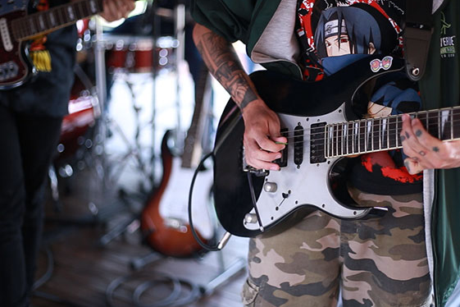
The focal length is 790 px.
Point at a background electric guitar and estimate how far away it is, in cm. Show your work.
Pixel: (177, 189)
Endpoints: (169, 254), (205, 67)
Size in the image = sqrt((205 - 169)^2 + (254 - 67)^2) = 190 px
True size: about 65.4 cm
Distance = focal length * true size / size in the image = 790 * 65.4 / 190 = 271.9 cm
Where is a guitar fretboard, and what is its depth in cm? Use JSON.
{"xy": [430, 121], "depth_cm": 148.9}
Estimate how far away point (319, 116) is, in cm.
166.2
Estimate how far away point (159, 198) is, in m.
2.734
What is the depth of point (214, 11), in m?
1.757
